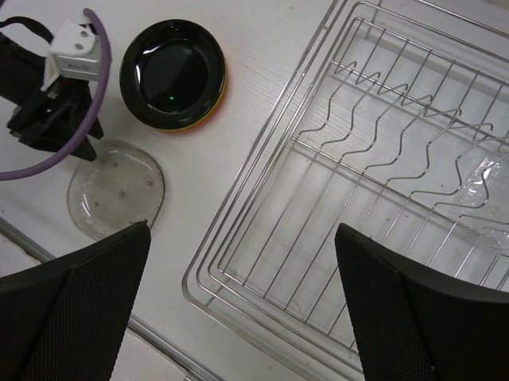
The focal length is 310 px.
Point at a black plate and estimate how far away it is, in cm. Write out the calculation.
Pixel: (173, 65)
Opposite edges: (173, 20), (173, 130)
Size in pixels = 130 − 20 = 110 px
Physical size ≈ 15.1 cm
Depth = focal length × physical size / size in pixels = 310 × 15.1 / 110 = 42.6 cm
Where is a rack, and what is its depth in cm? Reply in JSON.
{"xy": [391, 114], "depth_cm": 39.6}
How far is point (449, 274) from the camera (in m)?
0.38
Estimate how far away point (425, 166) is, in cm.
38.8
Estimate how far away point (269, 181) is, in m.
0.42
